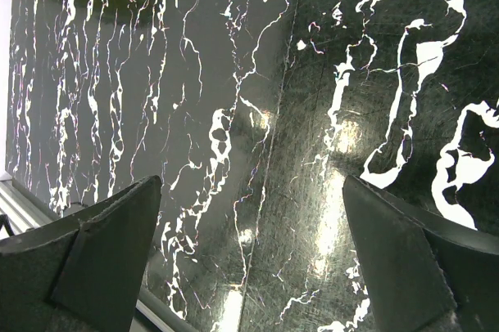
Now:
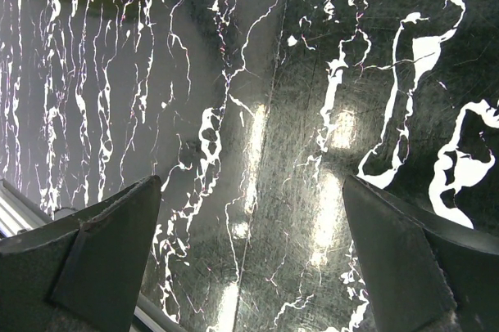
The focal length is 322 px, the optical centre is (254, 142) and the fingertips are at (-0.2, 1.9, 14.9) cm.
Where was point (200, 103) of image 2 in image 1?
[211, 105]
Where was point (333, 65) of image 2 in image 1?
[340, 68]
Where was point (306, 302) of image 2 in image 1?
[312, 296]
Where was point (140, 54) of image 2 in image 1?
[153, 57]
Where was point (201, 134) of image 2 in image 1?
[212, 134]
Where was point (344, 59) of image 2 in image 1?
[351, 62]
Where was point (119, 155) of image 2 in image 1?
[129, 155]
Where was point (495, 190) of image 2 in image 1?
[494, 187]
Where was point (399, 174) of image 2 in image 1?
[403, 172]
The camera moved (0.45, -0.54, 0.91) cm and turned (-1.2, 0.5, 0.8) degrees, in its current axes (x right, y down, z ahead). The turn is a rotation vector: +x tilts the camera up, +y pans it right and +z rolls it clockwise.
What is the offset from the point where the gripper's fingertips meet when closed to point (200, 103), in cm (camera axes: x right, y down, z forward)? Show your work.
Same point in image 1: (211, 105)
Lens distortion: small
With the camera's turn undone = (211, 105) rotated by (1.2, -0.5, -0.8) degrees = (207, 99)
Parallax in x = 207 - 200 = 7 px, too small to triangulate
Estimated depth ≈ 25.9 cm
Right of the camera = (x - centre x) * depth / focal length = (200 - 254) * 25.9 / 322 = -4.3 cm
Down from the camera = (y - centre y) * depth / focal length = (103 - 142) * 25.9 / 322 = -3.1 cm
Offset = (right, down, depth) - fingertips = (-4.3, -3.1, 25.9) - (-0.2, 1.9, 14.9) = (-4.1, -5.0, 11.0) cm
Between the fingers? no
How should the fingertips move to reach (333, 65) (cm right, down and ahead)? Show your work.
Same point in image 1: (340, 68)
Lens distortion: small
With the camera's turn undone = (340, 68) rotated by (1.2, -0.5, -0.8) degrees = (336, 60)
Parallax in y = 60 - 65 = -5 px, too small to triangulate
Estimated depth ≈ 19.1 cm
Right of the camera = (x - centre x) * depth / focal length = (333 - 254) * 19.1 / 322 = 4.7 cm
Down from the camera = (y - centre y) * depth / focal length = (65 - 142) * 19.1 / 322 = -4.6 cm
Offset = (right, down, depth) - fingertips = (4.7, -4.6, 19.1) - (-0.2, 1.9, 14.9) = (4.9, -6.5, 4.2) cm
Between the fingers? no
